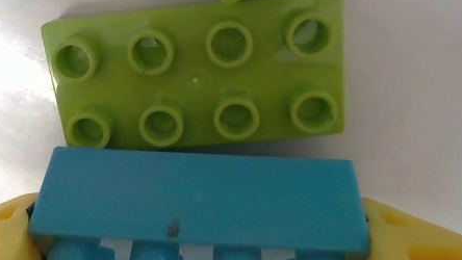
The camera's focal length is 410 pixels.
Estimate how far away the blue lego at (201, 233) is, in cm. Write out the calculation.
Actual span ≈ 6.2 cm
Edges: (29, 225), (368, 242)
Span in pixels = √((368 − 29)² + (242 − 225)²) = 339 px
Distance from the camera = focal length × actual span ÷ span in pixels = 410 × 6.2 ÷ 339 = 7.5 cm
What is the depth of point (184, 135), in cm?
9.0
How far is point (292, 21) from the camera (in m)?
0.081
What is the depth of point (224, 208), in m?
0.078
